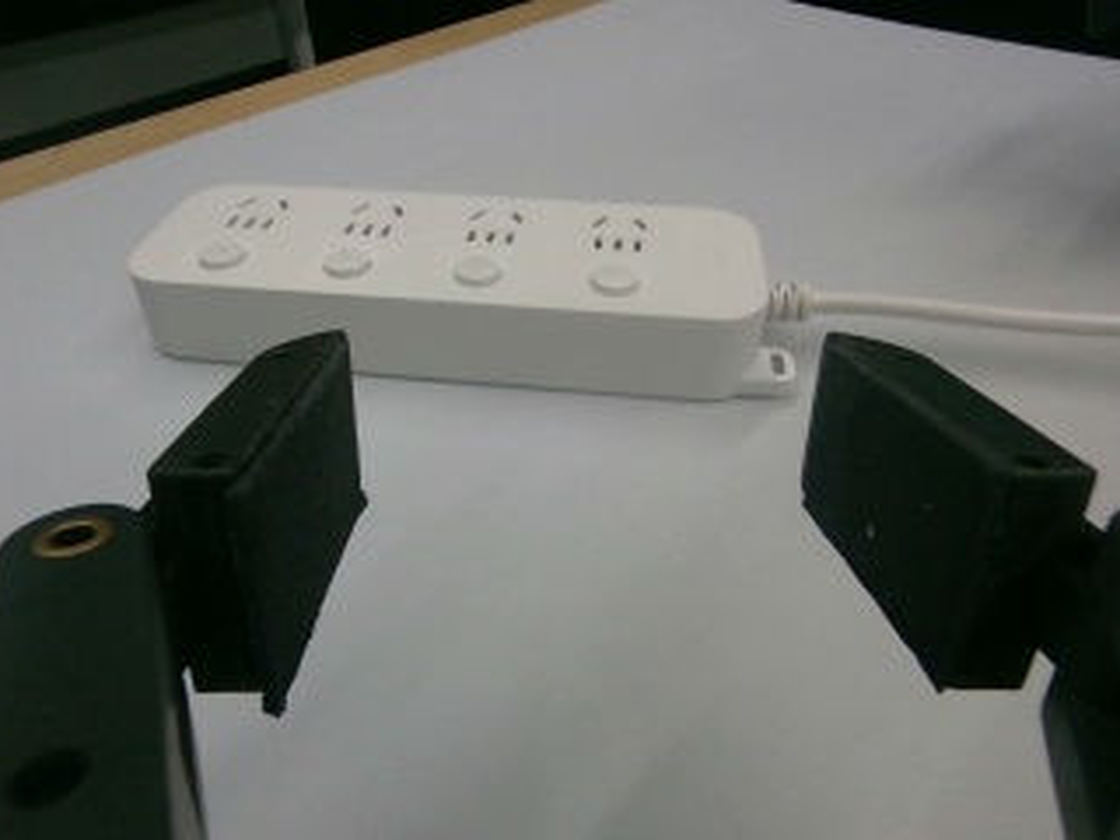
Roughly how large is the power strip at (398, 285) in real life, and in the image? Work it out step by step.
Physical span ≈ 19.5 cm
Edges: (130, 270), (769, 307)
Apparent span = √((769 − 130)² + (307 − 270)²) = 640 px
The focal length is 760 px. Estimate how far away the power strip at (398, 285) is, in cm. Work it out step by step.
Distance from the camera = focal length × physical span ÷ apparent span = 760 × 19.5 ÷ 640 = 23.2 cm
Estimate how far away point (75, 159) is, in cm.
40.8
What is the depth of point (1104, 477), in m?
0.210
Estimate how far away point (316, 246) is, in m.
0.247
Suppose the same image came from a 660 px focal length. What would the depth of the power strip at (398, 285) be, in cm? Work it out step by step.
Distance from the camera = focal length × physical span ÷ apparent span = 660 × 19.5 ÷ 640 = 20.1 cm
